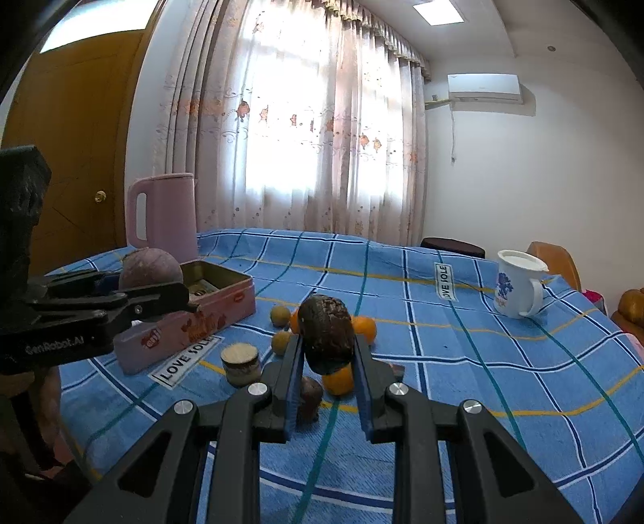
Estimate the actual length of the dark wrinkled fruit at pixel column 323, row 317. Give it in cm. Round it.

4 centimeters

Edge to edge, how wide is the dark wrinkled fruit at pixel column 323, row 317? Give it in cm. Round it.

2 centimeters

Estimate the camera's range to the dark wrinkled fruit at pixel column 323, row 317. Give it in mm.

107 millimeters

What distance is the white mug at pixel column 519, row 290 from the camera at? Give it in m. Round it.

0.31 meters

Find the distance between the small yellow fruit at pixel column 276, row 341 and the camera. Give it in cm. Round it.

23 centimeters

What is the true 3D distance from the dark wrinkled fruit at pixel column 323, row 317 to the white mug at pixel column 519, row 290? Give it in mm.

371 millimeters

